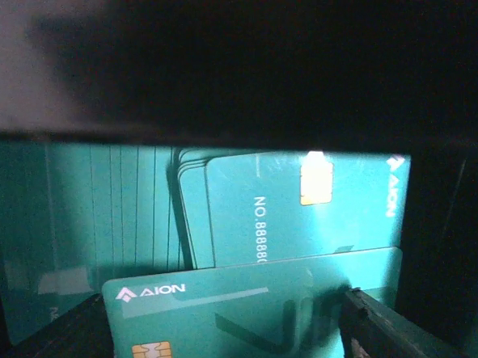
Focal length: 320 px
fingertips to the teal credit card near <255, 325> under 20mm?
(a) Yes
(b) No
(a)
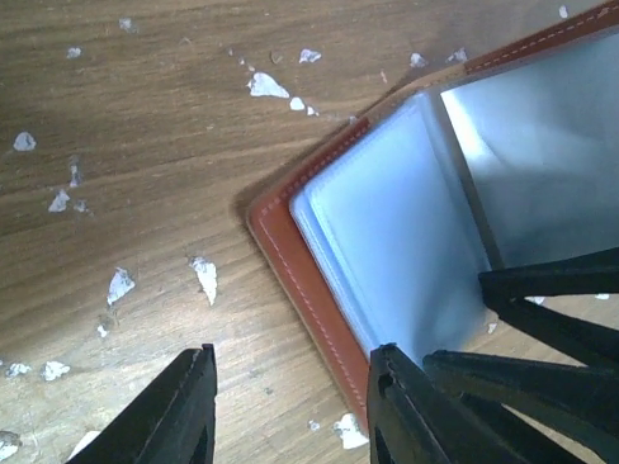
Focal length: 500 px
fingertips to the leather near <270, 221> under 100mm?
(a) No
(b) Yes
(b)
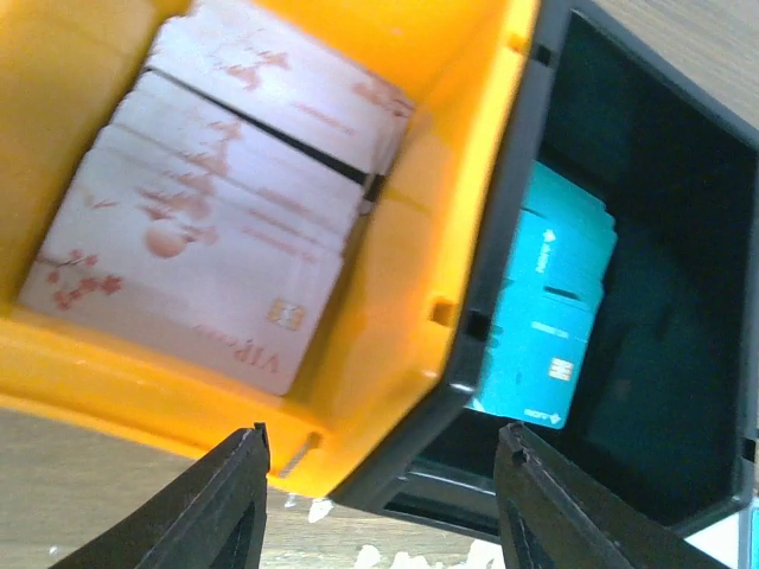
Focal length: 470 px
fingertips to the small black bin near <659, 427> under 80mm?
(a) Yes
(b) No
(b)
